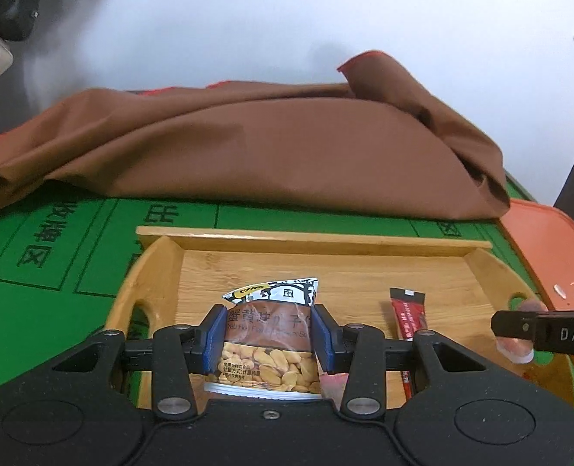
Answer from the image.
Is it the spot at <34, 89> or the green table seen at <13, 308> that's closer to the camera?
The green table seen at <13, 308>
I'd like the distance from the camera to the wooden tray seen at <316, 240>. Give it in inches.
11.4 inches
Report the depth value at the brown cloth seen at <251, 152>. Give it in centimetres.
33.9 centimetres
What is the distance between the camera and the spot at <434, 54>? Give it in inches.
29.3 inches
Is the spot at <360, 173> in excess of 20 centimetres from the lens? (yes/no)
Yes
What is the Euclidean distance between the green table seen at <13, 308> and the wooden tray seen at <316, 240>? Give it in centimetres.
28.2 centimetres
